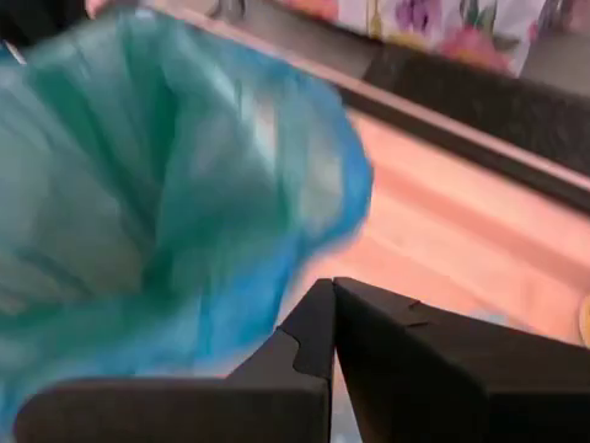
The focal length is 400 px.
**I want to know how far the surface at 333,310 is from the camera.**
around 8.5 centimetres

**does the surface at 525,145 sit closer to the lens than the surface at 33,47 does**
no

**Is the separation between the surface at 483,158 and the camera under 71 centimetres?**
yes

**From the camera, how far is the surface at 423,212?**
around 45.0 centimetres

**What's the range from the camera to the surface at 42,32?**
around 23.1 centimetres

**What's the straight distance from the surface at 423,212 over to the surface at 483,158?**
around 9.9 centimetres

